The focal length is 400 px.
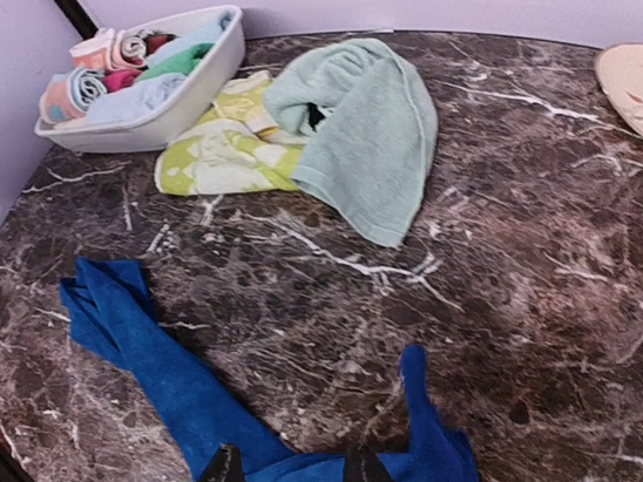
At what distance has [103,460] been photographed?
0.989 ft

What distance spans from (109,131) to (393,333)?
0.419 metres

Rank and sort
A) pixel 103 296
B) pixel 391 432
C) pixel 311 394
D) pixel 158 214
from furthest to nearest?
pixel 158 214, pixel 103 296, pixel 311 394, pixel 391 432

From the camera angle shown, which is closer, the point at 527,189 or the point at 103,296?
the point at 527,189

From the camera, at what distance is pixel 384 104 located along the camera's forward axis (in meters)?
0.380

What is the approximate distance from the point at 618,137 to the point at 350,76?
295mm

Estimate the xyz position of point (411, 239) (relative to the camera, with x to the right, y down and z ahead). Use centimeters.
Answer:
(7.8, -0.1, 34.4)

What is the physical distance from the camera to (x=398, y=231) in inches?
13.48

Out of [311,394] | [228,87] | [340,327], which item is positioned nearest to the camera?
[311,394]

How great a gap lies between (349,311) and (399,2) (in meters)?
0.454

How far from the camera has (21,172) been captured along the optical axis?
63.9 cm

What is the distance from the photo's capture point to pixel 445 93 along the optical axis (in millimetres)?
428

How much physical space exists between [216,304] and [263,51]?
16.48 inches

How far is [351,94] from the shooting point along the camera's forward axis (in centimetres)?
37.3

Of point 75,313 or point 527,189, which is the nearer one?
point 527,189

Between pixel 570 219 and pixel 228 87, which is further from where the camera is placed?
pixel 228 87

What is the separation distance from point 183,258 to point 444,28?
48.2cm

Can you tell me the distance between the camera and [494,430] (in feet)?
0.808

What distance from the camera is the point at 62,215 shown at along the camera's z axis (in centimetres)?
51.4

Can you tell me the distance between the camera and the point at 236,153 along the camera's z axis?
0.445 metres

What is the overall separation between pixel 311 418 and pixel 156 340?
15.3 centimetres

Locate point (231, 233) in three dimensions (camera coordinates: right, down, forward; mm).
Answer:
(-91, -7, 401)

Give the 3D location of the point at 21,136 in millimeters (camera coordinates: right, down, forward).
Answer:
(-591, -216, 626)
